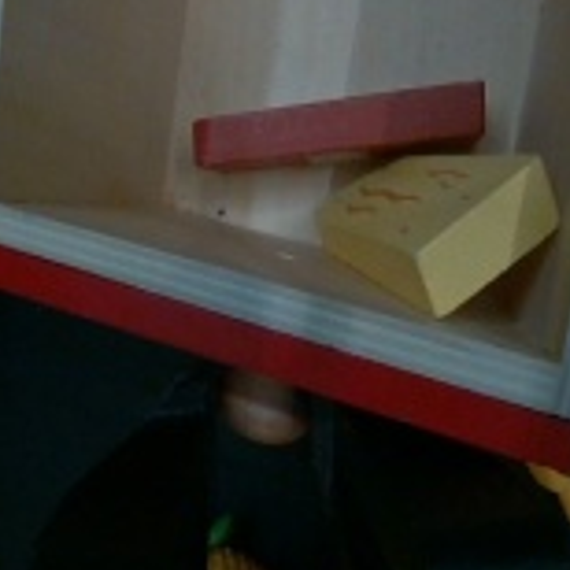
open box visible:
Yes
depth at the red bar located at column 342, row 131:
0.136 meters
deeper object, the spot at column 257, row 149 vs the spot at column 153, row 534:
The spot at column 257, row 149
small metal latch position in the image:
No small metal latch in this image
